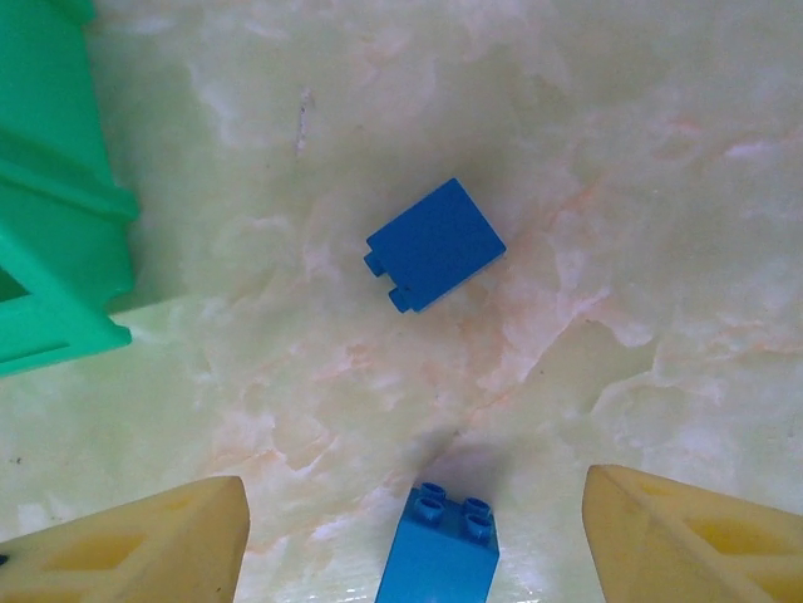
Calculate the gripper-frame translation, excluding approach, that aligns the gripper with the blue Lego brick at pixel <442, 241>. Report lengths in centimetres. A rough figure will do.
right by 1, then up by 2
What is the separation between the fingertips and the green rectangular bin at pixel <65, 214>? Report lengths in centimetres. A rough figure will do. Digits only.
15
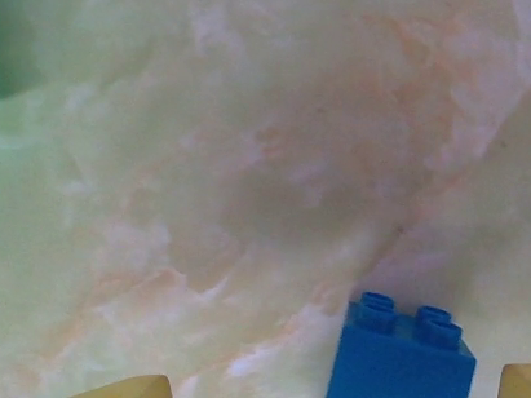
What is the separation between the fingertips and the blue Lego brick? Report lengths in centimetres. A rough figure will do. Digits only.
3
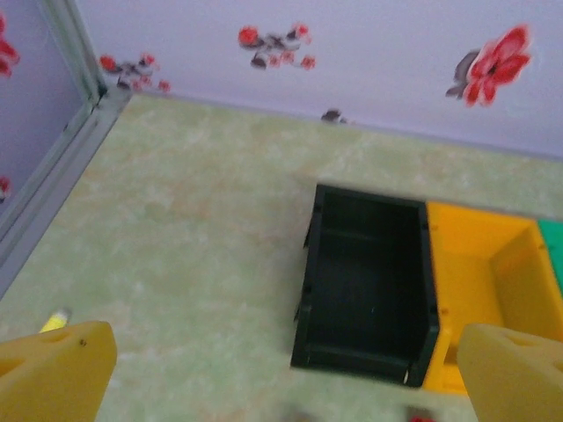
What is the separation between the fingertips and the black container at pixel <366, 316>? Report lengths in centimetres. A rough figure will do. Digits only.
30
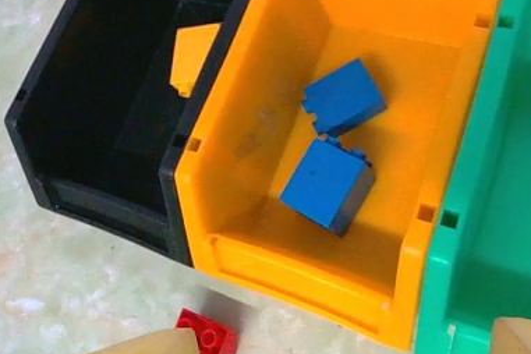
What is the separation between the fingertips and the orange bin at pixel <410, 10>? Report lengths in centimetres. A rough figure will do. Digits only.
23
